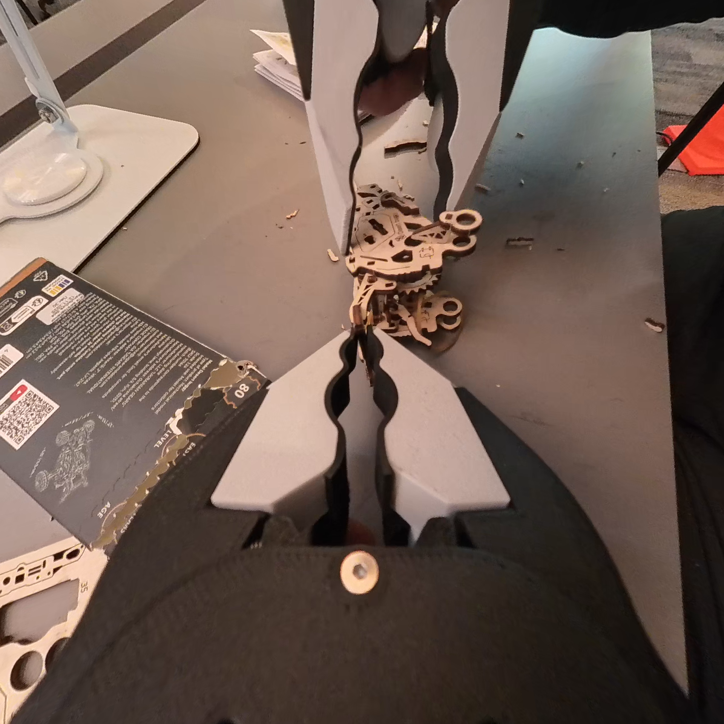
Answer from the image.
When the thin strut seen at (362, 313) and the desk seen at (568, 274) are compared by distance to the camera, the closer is the thin strut.
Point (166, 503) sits 6.3 centimetres from the camera.
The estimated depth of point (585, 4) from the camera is 19.6 centimetres.
